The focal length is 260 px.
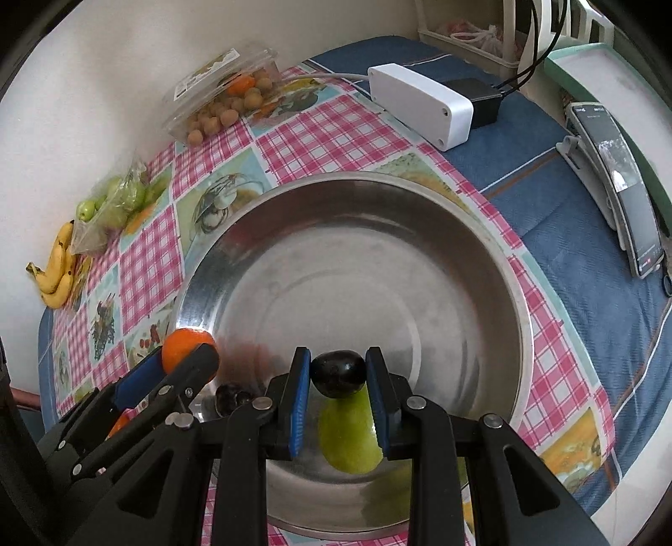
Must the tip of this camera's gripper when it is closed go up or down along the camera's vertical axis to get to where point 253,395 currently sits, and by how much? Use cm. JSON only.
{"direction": "down", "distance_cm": 3.9}

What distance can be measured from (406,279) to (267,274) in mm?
100

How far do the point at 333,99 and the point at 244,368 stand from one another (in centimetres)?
28.8

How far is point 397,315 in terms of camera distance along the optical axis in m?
0.157

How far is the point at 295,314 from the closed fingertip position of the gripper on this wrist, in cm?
5.6

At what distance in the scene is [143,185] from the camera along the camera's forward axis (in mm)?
285

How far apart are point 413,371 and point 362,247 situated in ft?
0.290

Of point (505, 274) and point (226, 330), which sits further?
point (226, 330)

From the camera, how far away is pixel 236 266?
0.609 feet

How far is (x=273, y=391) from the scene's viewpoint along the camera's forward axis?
89 mm

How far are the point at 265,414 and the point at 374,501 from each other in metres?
0.105

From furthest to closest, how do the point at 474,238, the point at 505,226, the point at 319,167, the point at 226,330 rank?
the point at 319,167 → the point at 226,330 → the point at 505,226 → the point at 474,238

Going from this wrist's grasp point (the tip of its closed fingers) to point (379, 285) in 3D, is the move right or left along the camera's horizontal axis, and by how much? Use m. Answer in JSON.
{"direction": "right", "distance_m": 0.028}

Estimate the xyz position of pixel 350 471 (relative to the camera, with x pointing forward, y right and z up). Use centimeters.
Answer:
(10.8, 0.9, -9.5)

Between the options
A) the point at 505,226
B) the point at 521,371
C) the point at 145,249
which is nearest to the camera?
the point at 521,371

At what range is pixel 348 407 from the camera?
0.119 m

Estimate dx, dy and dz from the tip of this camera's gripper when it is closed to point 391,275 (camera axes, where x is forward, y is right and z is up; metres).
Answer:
(0.035, 0.036, 0.045)

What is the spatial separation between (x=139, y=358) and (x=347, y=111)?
34.1 centimetres

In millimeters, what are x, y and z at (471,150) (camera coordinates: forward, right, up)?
(178, 120, 120)

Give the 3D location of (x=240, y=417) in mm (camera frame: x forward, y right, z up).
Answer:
(69, -29, -40)

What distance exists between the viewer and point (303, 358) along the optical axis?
107mm

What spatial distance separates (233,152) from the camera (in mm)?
250

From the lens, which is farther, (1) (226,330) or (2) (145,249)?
(2) (145,249)

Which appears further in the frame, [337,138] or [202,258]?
[337,138]

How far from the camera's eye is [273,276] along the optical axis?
0.186 metres

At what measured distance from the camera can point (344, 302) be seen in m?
0.168

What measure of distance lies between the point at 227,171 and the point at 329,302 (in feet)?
0.627
